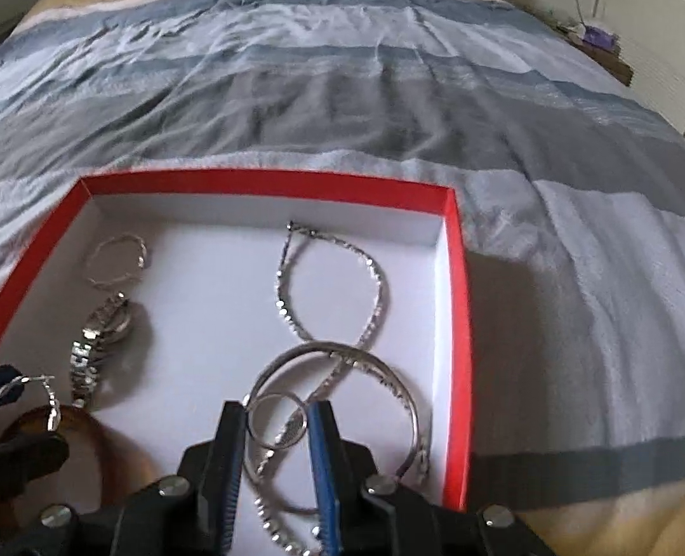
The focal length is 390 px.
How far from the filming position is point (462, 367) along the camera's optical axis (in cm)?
12.2

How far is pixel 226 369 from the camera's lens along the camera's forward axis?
15.5 cm

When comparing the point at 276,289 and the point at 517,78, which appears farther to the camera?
the point at 517,78

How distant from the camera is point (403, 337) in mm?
166

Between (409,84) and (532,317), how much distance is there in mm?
256

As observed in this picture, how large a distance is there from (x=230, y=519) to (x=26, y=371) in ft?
0.500

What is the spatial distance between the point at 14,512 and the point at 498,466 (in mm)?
206

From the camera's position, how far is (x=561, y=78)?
1.382 ft

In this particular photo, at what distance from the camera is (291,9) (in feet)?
1.948

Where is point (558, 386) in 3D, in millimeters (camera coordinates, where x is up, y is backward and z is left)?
(-46, -152, -100)

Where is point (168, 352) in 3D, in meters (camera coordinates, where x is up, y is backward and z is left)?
(-0.033, -0.158, 0.077)

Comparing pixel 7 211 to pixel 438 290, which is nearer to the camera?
pixel 438 290

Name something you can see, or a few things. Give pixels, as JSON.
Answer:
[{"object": "small plain ring", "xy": [279, 421]}, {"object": "silver bangles", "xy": [347, 391]}]

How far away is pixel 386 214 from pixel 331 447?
0.401ft

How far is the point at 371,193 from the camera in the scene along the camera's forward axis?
18.1cm

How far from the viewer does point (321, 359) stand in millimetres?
159

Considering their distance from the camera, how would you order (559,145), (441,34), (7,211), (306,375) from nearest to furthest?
(306,375), (7,211), (559,145), (441,34)

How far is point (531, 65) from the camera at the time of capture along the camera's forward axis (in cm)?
44.2
